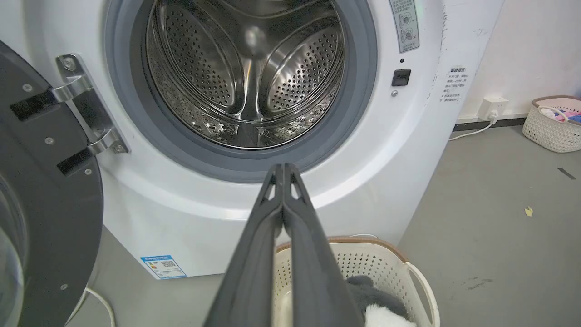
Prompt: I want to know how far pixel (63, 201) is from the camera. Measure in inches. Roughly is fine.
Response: 10 inches, roughly.

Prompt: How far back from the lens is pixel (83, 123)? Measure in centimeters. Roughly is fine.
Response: About 29 centimeters from the camera.

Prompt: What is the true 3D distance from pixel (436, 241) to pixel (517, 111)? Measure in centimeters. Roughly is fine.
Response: roughly 87 centimeters

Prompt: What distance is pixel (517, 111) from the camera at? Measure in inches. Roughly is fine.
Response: Roughly 38 inches.

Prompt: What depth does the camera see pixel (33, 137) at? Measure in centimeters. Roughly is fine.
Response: I'd estimate 22 centimeters.

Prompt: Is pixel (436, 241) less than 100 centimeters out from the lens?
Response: Yes.

